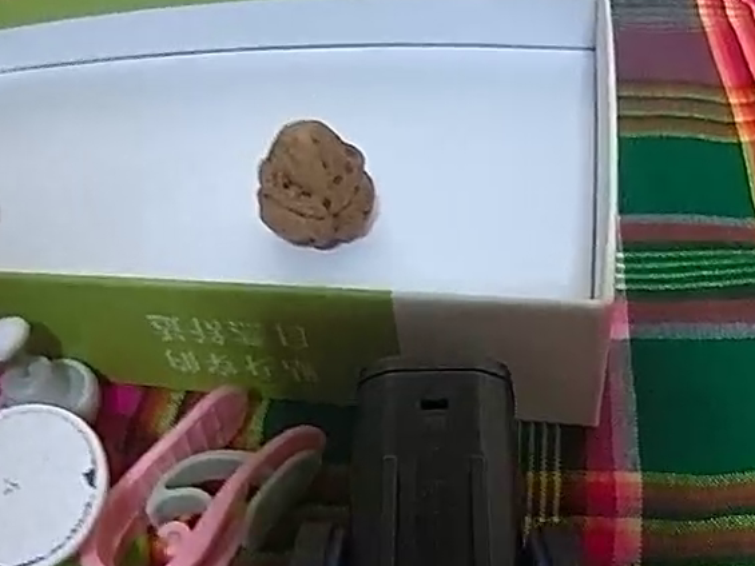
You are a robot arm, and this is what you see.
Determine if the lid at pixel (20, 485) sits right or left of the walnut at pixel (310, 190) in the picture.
left
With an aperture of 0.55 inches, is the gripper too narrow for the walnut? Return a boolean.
True
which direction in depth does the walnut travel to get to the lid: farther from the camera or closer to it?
closer
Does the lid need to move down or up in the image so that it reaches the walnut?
up
